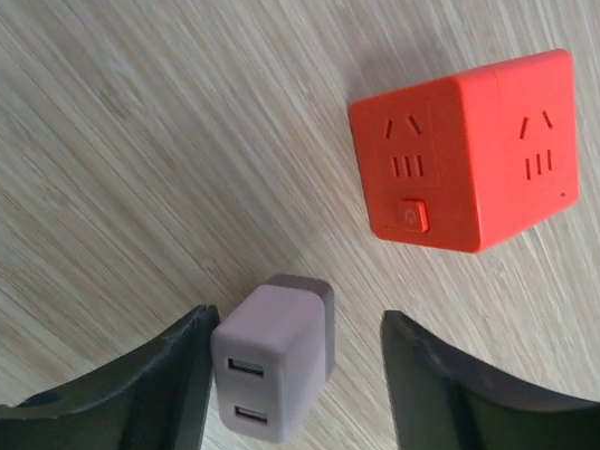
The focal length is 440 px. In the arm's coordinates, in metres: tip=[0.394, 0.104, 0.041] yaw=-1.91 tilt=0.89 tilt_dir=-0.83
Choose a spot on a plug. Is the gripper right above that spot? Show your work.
Plug: pixel (274, 346)
Spot straight below the gripper: (298, 321)
Error right in the picture ~ -0.022 m
Error up in the picture ~ 0.001 m
Picture right, in the arm's axes = (cos(yaw), sin(yaw)) = (cos(-1.91), sin(-1.91)) = (-0.333, -0.943)
Picture up, in the arm's axes = (-sin(yaw), cos(yaw)) = (0.943, -0.333)
Move = error right * picture right + error up * picture up = -0.022 * (-0.333, -0.943) + 0.001 * (0.943, -0.333) = (0.008, 0.020) m
Goal = tip + move = (0.394, 0.104) + (0.008, 0.020) = (0.402, 0.124) m
Distance to move = sqrt(0.008**2 + 0.020**2) = 0.022 m
Lined up (within 0.02 m)? 0.022 >= 0.02, so no
